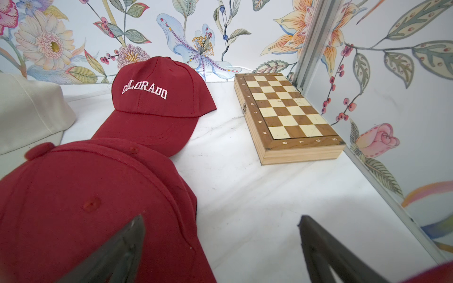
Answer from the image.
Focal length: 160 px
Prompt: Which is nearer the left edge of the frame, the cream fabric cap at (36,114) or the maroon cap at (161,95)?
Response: the cream fabric cap

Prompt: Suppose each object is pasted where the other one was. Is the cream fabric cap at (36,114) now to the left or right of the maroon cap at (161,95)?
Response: right

